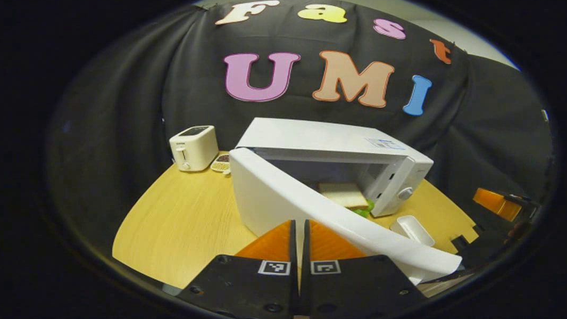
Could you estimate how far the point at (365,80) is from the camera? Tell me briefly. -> The point at (365,80) is at a depth of 56.6 cm.
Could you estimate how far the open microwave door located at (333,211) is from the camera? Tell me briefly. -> The open microwave door located at (333,211) is at a depth of 14.9 cm.
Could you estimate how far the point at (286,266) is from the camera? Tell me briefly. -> The point at (286,266) is at a depth of 7.0 cm.
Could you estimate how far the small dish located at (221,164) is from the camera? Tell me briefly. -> The small dish located at (221,164) is at a depth of 65.4 cm.
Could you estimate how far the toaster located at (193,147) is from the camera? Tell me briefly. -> The toaster located at (193,147) is at a depth of 53.5 cm.
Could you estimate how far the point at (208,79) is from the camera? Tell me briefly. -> The point at (208,79) is at a depth of 61.6 cm.
